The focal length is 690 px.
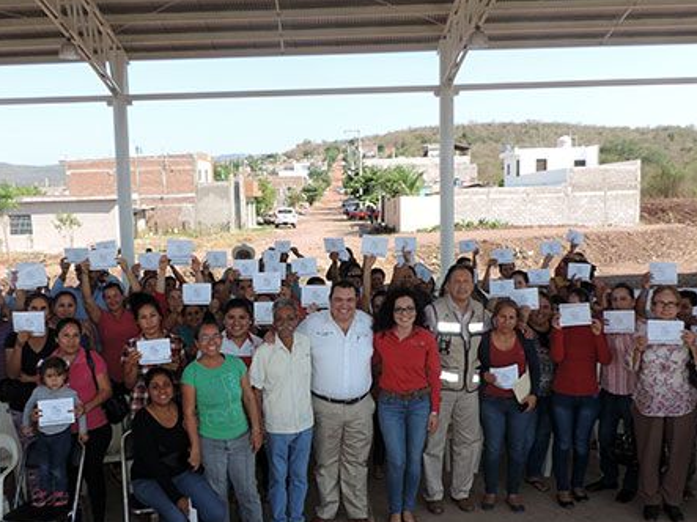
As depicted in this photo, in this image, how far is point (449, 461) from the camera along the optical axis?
539 centimetres

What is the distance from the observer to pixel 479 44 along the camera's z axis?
10.1m

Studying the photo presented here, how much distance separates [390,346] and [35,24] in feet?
32.2

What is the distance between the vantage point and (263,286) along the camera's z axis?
5.25 metres

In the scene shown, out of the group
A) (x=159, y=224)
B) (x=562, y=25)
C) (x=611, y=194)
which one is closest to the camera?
(x=562, y=25)

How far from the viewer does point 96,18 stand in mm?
11004

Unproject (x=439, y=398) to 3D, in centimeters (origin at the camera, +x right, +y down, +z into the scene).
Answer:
(57, 86, 428)

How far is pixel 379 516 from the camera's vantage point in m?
4.55

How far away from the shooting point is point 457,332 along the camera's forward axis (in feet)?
14.4

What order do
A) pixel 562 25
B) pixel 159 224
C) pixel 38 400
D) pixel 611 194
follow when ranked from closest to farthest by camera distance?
1. pixel 38 400
2. pixel 562 25
3. pixel 611 194
4. pixel 159 224

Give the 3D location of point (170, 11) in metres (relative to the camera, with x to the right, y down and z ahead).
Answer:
(-2.88, -4.04, 11.23)

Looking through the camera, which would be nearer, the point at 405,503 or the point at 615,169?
the point at 405,503

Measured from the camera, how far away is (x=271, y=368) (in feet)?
13.3

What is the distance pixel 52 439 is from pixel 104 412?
319 mm

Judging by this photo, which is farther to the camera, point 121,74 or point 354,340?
point 121,74

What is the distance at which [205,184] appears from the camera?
4080 centimetres

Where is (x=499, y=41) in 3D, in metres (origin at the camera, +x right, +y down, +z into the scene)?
(2.76, -4.00, 12.46)

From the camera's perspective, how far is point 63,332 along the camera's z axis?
411cm

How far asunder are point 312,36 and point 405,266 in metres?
6.77

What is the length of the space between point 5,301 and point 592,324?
4518 millimetres

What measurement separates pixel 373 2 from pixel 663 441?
8.71 meters

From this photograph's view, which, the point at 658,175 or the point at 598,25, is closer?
the point at 598,25

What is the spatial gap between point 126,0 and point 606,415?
9.57m
